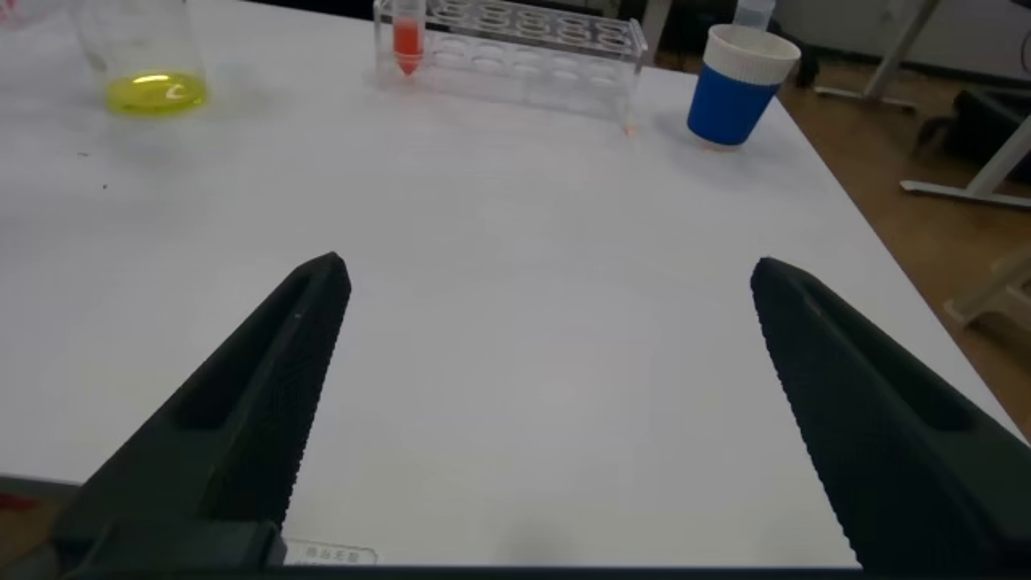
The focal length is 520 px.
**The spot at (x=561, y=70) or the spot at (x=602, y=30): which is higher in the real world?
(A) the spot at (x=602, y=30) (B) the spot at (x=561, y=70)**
A

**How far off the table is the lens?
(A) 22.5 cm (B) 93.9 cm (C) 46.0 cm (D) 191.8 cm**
A

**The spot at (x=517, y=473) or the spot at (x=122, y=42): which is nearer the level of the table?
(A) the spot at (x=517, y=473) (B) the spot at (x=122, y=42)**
A

